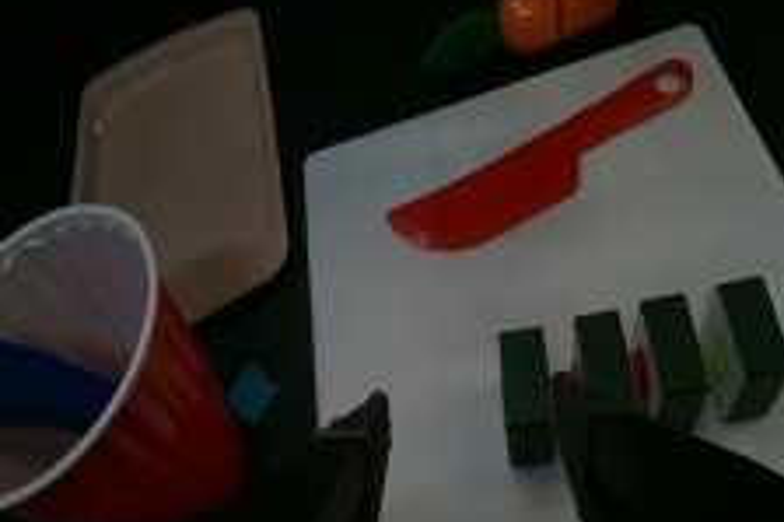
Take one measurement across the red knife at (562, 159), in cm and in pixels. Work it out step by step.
True span ~ 16.6 cm
Edges: (414, 241), (690, 89)
Apparent span = sqrt((690 - 414)**2 + (241 - 89)**2) = 315 px
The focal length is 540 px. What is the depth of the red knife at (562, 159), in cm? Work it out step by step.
Distance = focal length * true span / apparent span = 540 * 16.6 / 315 = 28.5 cm
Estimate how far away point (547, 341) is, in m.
0.26
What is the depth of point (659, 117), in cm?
29.6
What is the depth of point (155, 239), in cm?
32.3
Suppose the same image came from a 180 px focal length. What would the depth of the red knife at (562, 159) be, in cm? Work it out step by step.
Distance = focal length * true span / apparent span = 180 * 16.6 / 315 = 9.5 cm
